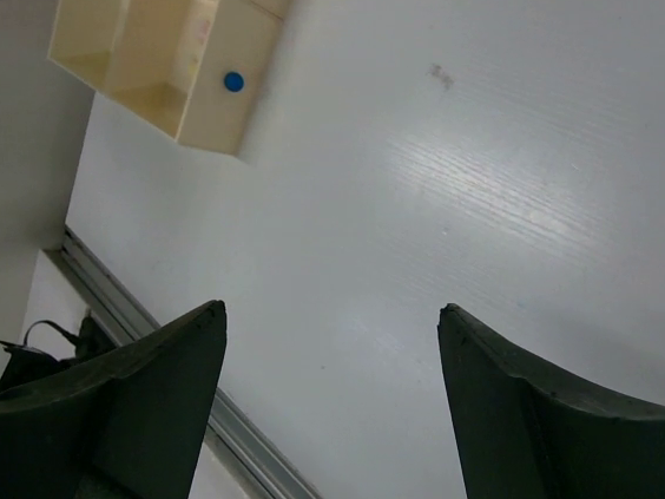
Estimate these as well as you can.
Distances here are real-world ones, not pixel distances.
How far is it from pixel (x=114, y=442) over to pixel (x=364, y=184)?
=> Roughly 0.344 m in a straight line.
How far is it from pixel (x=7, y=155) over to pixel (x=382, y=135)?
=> Roughly 0.616 m in a straight line.
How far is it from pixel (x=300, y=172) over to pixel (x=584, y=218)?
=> Roughly 0.257 m in a straight line.
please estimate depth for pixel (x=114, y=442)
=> Pixel (x=114, y=442) sits about 0.081 m away.
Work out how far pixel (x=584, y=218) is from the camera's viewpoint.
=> That's 0.299 m.
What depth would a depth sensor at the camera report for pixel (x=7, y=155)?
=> 0.706 m, roughly.
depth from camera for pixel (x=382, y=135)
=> Estimated at 0.395 m.
